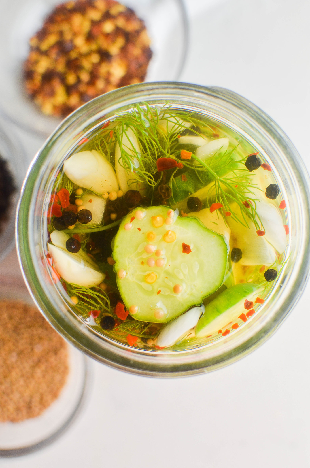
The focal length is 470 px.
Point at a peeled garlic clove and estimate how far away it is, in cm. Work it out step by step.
Pixel: (74, 268)
Endpoints: (48, 251), (99, 283)
Apparent span = √((99 − 48)² + (283 − 251)²) = 60 px
Real span ≈ 1.9 cm
Depth = focal length × real span ÷ apparent span = 470 × 1.9 ÷ 60 = 14.9 cm
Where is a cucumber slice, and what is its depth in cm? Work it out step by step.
Pixel: (175, 263)
Endpoints: (113, 267), (227, 257)
Apparent span = √((227 − 113)² + (267 − 257)²) = 114 px
Real span ≈ 3.5 cm
Depth = focal length × real span ÷ apparent span = 470 × 3.5 ÷ 114 = 14.4 cm
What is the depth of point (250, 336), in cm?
15.6
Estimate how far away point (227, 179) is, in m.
0.152
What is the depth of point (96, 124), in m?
0.155
